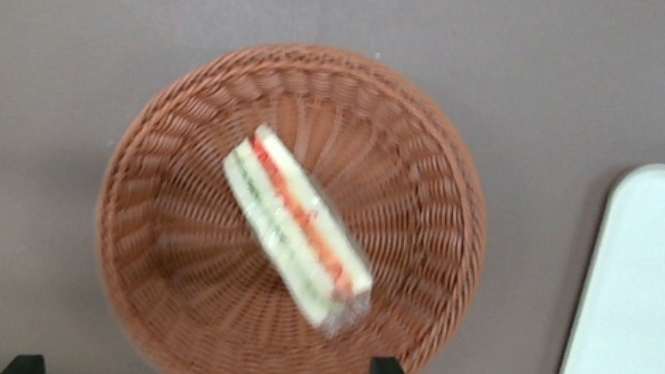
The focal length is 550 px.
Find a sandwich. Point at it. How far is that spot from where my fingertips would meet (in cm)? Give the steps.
Where the fingertips would meet: at (211, 364), depth ≈ 16.3 cm
Sandwich: at (300, 232), depth ≈ 36.5 cm
Forward = object depth − fingertip depth = 36.5 − 16.3 = 20.2 cm
Right of the fingertips ≈ 4.4 cm
Down from the fingertips ≈ -2.4 cm
Distance = √(forward² + right² + down²) = √(20.2² + 4.4² + (-2.4)²) = 20.8 cm
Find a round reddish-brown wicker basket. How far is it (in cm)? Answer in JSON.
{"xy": [167, 316], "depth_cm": 45.1}
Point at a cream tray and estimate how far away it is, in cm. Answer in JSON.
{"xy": [643, 322], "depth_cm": 47.4}
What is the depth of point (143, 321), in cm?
43.5
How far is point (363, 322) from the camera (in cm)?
46.1
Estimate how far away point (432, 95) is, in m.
0.441
